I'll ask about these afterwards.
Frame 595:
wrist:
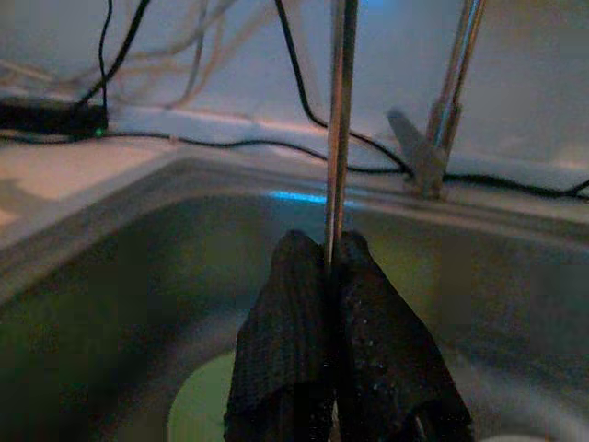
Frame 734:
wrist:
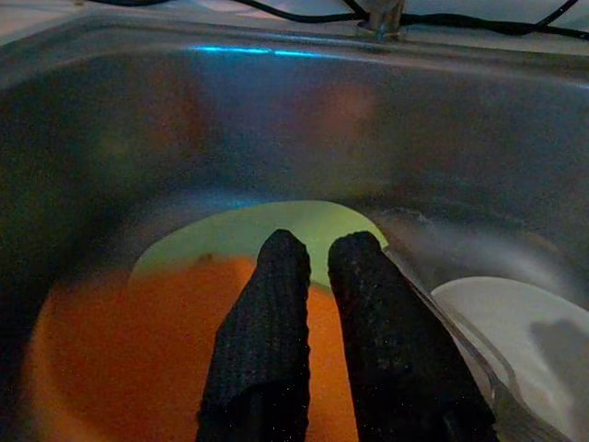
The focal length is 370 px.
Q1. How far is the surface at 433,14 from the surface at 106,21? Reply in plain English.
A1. ~29.7 centimetres

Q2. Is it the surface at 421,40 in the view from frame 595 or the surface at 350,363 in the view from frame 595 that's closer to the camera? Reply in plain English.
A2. The surface at 350,363 in the view from frame 595, by the look of it.

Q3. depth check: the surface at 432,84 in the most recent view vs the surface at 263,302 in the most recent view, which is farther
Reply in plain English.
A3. The surface at 432,84 in the most recent view is farther.

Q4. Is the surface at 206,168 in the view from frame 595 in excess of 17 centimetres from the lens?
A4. Yep

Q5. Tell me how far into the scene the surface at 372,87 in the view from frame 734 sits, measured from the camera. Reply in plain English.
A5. Its depth is about 30.0 centimetres.

